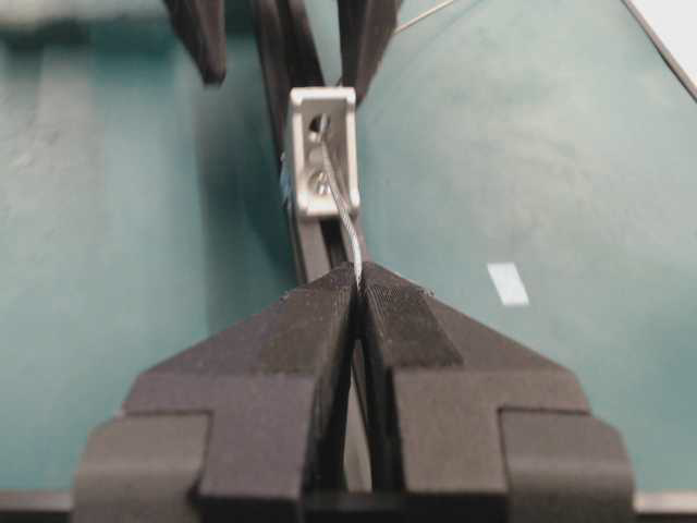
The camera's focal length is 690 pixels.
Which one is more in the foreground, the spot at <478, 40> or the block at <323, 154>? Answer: block at <323, 154>
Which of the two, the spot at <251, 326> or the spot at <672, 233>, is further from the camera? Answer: spot at <672, 233>
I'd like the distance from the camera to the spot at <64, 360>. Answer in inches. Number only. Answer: 4.1
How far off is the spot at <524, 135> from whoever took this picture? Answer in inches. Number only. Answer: 11.9
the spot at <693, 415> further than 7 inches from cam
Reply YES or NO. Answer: NO.
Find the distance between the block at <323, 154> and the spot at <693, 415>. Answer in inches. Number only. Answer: 5.7
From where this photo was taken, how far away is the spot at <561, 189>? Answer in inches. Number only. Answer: 11.2
